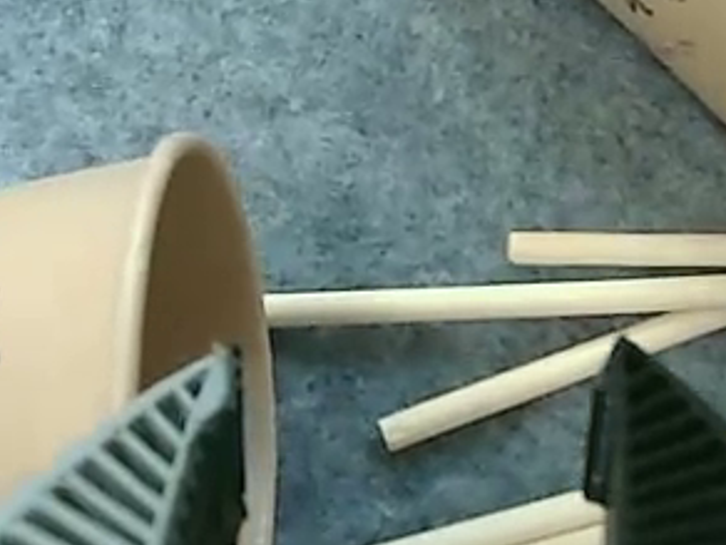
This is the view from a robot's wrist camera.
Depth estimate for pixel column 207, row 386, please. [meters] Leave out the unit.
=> 0.119
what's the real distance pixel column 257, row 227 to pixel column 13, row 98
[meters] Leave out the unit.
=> 0.048
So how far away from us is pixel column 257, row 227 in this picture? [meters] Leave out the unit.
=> 0.185
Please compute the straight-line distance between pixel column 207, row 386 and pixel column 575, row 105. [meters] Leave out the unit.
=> 0.096
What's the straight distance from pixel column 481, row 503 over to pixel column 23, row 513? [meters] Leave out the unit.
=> 0.093
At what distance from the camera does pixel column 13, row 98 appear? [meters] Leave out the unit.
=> 0.190
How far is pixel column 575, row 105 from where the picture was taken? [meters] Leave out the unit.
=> 0.188
